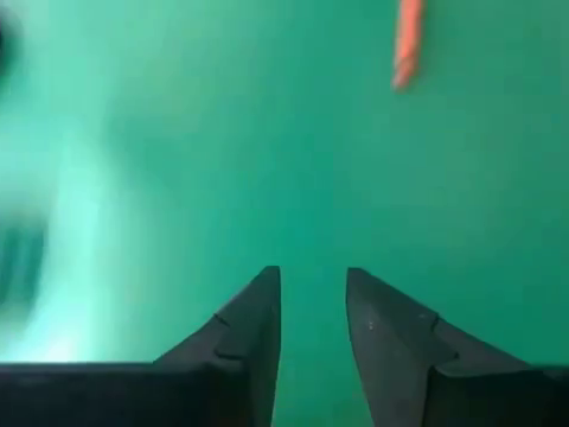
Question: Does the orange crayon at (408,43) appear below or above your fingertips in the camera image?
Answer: above

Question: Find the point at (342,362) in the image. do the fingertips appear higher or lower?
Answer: higher

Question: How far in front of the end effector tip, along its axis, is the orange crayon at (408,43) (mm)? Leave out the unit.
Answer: 150

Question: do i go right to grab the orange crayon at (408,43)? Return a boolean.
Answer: true

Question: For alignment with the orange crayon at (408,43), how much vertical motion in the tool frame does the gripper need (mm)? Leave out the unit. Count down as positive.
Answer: -75

